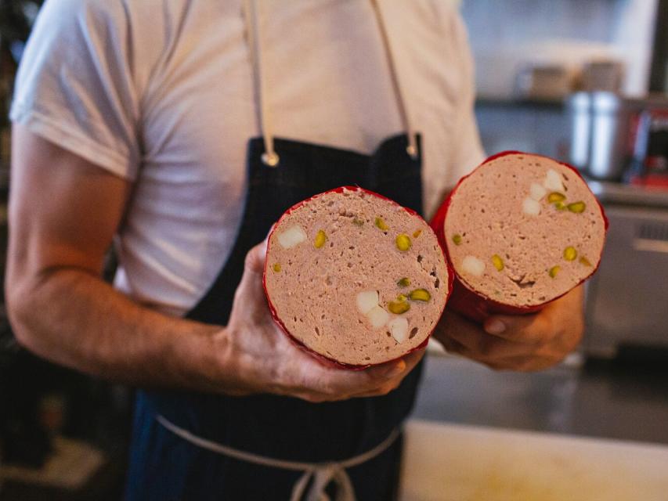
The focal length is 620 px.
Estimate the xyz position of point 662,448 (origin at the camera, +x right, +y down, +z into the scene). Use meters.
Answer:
(0.54, 0.33, 1.01)

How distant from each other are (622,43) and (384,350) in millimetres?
2703

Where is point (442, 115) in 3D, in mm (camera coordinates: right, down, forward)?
(153, -191, 877)

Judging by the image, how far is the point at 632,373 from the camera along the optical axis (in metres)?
1.61

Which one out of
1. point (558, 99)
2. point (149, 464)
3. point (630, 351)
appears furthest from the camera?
point (558, 99)

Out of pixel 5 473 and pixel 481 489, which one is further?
pixel 5 473

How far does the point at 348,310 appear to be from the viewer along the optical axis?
1.65 feet

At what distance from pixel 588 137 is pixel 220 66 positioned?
1743mm

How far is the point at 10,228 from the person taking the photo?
0.74m

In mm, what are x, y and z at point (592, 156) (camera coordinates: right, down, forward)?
(872, -316, 2085)

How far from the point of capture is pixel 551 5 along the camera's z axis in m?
2.72

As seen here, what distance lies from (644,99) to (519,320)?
157 cm

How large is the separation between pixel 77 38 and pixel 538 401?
1169 millimetres

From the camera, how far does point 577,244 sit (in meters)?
0.56

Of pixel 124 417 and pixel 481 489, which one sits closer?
pixel 481 489

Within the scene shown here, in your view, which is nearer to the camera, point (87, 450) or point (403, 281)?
point (403, 281)

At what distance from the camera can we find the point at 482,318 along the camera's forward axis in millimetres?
591

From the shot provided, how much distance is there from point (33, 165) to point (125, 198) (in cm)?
11

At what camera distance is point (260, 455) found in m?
0.79

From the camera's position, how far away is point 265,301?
0.52 m

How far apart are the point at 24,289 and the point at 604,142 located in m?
1.83

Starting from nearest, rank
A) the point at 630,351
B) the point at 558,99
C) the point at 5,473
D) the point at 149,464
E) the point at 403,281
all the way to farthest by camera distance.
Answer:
the point at 403,281
the point at 149,464
the point at 630,351
the point at 5,473
the point at 558,99

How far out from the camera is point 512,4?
9.03ft
